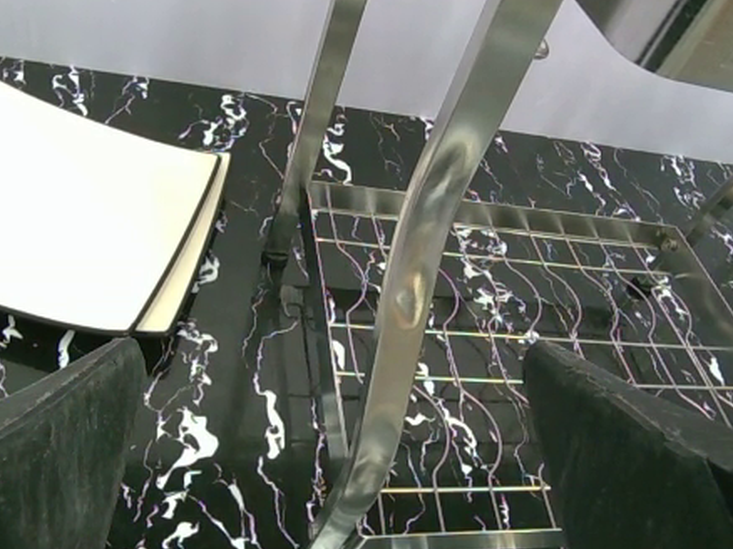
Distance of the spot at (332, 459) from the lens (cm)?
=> about 43.8 centimetres
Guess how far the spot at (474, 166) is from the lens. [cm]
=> about 23.9 centimetres
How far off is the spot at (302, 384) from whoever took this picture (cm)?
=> about 48.2 centimetres
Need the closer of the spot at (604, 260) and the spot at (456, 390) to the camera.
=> the spot at (456, 390)
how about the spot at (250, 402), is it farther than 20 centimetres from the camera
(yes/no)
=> yes
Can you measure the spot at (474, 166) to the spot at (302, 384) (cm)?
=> about 28.5 centimetres
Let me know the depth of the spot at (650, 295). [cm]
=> about 67.1 centimetres
